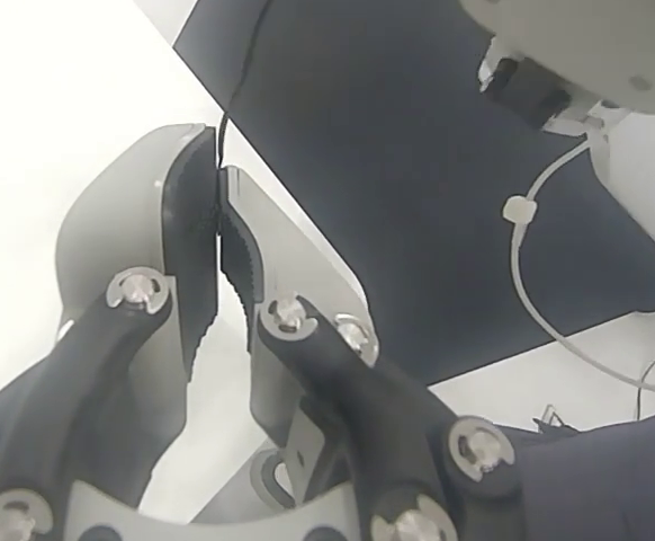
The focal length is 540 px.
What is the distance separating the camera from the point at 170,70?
534 mm

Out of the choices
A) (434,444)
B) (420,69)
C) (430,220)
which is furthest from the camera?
(430,220)

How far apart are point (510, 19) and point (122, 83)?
17.66 inches

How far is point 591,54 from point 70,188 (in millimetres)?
392

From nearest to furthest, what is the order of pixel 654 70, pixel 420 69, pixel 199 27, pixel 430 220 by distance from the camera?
1. pixel 654 70
2. pixel 420 69
3. pixel 430 220
4. pixel 199 27

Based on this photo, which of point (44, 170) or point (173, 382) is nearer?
point (173, 382)

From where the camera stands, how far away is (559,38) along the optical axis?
128 millimetres

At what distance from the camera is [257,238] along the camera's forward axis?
0.362ft

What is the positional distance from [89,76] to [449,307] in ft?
1.890

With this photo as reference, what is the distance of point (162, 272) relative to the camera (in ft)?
0.332

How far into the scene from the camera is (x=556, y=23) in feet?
0.411

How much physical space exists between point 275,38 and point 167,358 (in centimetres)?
76.9

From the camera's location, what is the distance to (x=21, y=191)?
0.385 metres

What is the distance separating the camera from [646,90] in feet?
0.414

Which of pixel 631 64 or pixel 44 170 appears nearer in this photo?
pixel 631 64

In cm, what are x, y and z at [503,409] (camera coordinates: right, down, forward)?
(50.2, 39.6, 176.1)

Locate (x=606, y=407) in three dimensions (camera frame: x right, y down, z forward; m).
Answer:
(0.936, 0.455, 2.101)

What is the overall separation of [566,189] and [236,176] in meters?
0.608

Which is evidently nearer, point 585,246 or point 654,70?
point 654,70

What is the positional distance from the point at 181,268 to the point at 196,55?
2.910 ft

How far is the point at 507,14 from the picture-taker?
131mm

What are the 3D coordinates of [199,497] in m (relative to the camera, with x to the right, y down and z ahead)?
(-0.088, 0.156, 0.385)

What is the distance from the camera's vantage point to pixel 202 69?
0.902 meters
